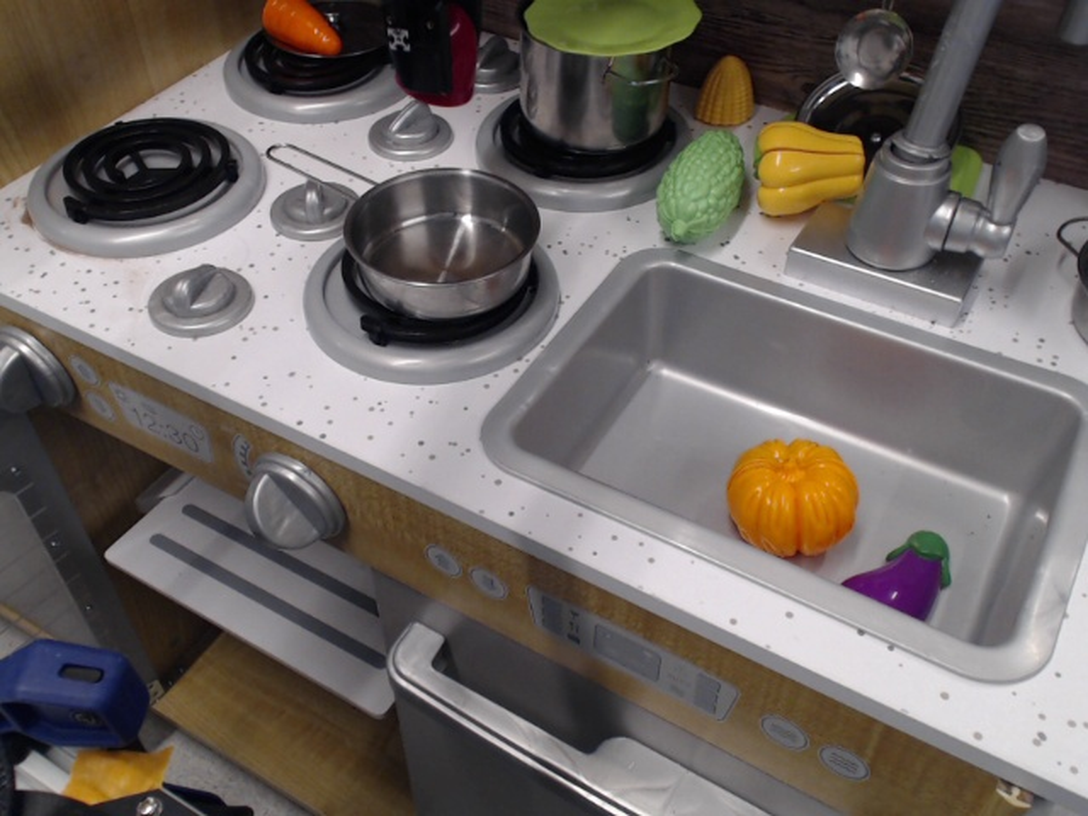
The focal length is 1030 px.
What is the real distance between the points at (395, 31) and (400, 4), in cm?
1.4
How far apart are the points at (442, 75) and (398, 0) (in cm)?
4.9
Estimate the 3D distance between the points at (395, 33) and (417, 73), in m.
0.04
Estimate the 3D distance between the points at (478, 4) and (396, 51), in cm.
8.3
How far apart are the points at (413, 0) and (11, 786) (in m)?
0.38
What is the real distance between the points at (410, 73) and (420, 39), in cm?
2.8
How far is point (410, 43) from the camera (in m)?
0.47
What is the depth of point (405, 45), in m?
0.47
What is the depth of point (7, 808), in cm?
19.5
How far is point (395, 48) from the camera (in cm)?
47.5
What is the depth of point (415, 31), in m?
0.47
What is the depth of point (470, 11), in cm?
53.3
